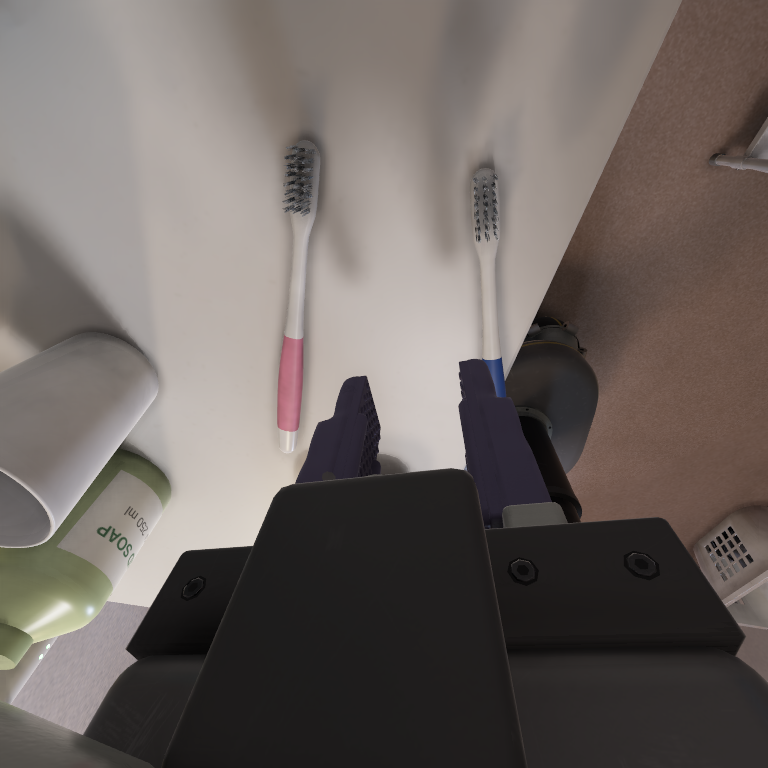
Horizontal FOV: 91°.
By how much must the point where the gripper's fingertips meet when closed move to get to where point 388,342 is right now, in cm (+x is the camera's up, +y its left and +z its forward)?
(2.9, 1.1, 6.0)

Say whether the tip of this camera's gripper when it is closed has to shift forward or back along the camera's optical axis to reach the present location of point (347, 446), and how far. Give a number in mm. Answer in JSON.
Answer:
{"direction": "back", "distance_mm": 42}

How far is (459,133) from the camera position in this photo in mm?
159

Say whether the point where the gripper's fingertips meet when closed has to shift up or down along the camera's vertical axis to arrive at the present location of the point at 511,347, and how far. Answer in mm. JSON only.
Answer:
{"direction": "up", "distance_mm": 26}

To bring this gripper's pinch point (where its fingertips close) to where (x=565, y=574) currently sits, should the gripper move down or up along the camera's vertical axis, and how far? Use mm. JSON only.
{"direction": "down", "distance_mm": 25}

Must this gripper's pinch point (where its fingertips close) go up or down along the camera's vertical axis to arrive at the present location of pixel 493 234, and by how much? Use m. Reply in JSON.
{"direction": "up", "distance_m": 0.076}

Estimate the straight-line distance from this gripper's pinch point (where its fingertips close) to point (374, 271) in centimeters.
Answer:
7.6

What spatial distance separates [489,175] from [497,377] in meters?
0.104

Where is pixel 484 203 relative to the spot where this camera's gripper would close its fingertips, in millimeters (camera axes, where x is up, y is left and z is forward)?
(85, -30, 8)

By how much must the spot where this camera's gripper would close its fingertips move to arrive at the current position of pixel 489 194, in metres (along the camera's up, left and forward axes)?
(0.090, -0.033, 0.009)

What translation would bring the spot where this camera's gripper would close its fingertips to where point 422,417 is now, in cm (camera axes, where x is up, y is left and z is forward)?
(-1.7, -1.2, 9.1)

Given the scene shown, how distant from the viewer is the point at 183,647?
6.3 centimetres

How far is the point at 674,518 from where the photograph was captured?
1.579m

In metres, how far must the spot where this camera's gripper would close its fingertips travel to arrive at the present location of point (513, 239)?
0.093

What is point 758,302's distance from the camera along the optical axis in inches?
40.94

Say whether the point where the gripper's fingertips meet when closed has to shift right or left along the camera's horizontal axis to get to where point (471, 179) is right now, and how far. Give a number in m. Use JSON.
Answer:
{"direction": "right", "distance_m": 0.025}

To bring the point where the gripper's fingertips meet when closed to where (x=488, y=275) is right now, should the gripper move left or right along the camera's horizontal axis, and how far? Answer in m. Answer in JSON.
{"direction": "right", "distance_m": 0.038}

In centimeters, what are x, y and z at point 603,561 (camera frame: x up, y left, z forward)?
(-2.9, -3.5, 6.0)
